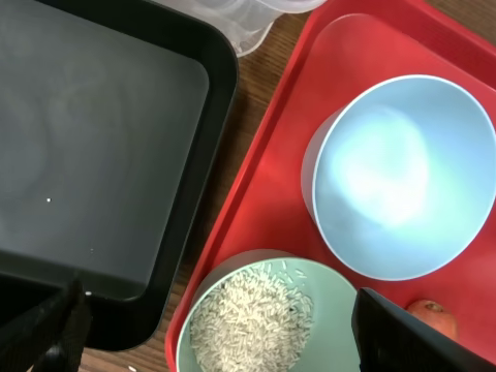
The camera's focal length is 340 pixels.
If the pale blue bowl located at <400, 177> were dragged vertically to the bottom of the photo, would the bottom-left quarter contain it?
Answer:
no
Between saying the pale blue bowl located at <400, 177> is on the photo's right and saying it is on the photo's left, which is the mistake, the first or the second?
Answer:
the second
